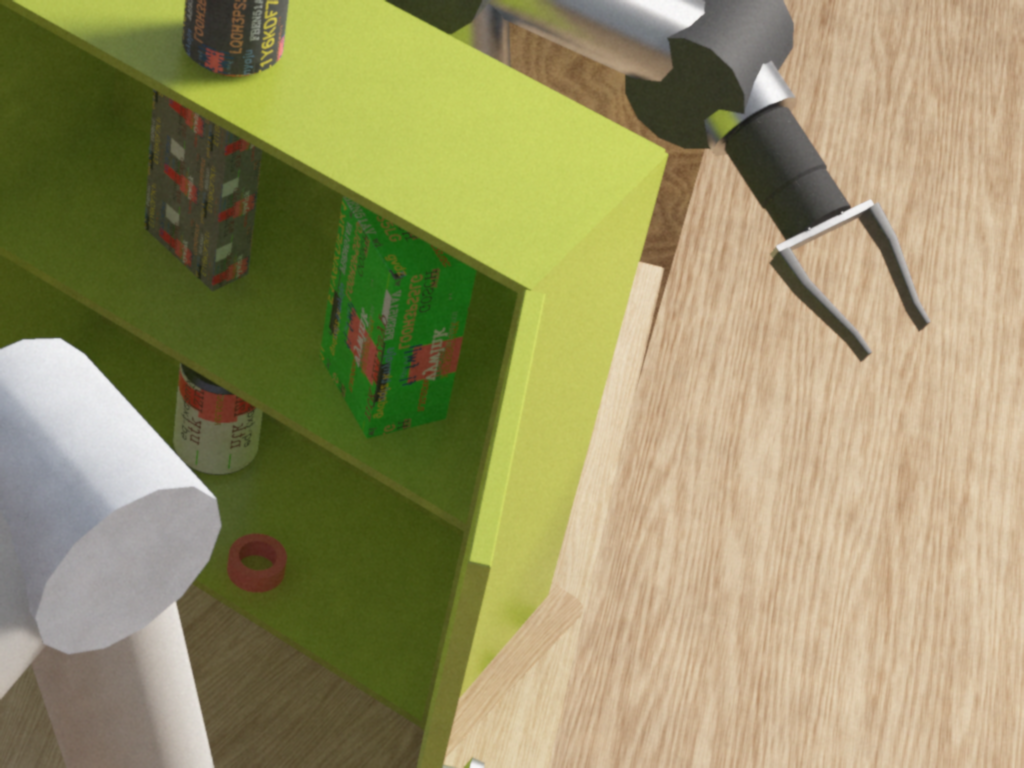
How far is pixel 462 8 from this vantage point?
6.000 ft

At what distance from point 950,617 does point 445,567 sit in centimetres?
135.2

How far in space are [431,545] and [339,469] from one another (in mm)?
114

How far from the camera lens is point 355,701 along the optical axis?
1.950 meters

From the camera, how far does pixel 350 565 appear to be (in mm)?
2038

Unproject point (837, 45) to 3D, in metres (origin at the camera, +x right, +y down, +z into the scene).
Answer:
(0.558, -0.580, 4.094)

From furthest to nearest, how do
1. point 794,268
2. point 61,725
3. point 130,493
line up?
point 794,268 → point 61,725 → point 130,493

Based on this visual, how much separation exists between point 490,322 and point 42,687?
0.711 meters

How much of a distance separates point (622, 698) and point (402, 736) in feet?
3.735

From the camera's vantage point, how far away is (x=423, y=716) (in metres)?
1.930

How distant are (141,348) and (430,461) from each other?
47.5cm

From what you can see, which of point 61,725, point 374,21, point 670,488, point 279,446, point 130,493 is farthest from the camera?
point 670,488

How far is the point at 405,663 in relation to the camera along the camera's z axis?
1974mm

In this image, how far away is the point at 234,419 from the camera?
6.668ft

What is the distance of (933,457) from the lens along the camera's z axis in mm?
3436

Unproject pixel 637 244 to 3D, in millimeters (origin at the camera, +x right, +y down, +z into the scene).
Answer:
(92, -102, 1754)

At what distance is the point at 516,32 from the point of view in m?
2.315

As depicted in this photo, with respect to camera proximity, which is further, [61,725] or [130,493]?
[61,725]

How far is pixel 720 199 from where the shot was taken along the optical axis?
376.0 cm

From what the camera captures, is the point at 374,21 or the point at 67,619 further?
the point at 374,21

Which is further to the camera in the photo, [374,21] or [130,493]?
[374,21]

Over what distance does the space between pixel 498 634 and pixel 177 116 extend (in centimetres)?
50.3

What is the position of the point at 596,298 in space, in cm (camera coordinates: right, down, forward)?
(6.1, -6.2, 173.1)
